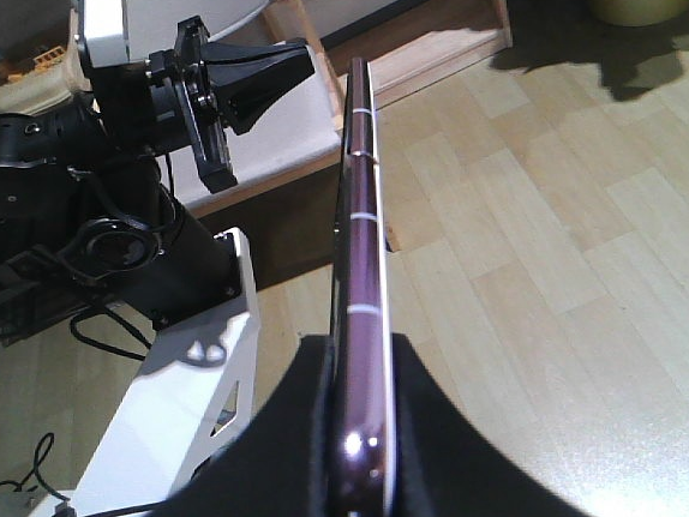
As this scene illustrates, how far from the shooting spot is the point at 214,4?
1255 mm

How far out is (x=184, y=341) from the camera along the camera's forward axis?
564mm

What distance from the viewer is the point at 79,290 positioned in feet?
1.61

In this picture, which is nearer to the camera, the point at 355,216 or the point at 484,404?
the point at 355,216

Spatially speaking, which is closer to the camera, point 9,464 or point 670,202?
point 670,202

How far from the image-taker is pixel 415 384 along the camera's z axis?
0.10 metres

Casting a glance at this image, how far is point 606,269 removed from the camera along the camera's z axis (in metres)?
1.28

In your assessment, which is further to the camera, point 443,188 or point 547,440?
point 443,188

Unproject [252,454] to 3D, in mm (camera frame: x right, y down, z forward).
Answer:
(-11, 24, 76)

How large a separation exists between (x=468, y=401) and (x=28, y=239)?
0.97 metres

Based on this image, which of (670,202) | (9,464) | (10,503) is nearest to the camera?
(10,503)

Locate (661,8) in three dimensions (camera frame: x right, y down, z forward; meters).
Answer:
(0.835, -0.658, 1.537)

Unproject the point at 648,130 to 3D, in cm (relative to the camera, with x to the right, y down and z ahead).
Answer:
(73.9, -31.3, 143.1)

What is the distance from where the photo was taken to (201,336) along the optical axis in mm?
563

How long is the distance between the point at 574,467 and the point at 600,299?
1.150 feet

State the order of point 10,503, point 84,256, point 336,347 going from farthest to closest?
point 10,503 → point 84,256 → point 336,347

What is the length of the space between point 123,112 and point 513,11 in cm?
174.9

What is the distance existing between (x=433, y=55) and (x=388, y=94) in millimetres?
175

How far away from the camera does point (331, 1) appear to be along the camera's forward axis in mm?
1874

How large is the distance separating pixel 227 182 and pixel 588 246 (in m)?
1.14

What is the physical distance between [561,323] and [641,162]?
0.46 m

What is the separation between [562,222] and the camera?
137.7cm

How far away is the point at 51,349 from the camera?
171.8cm
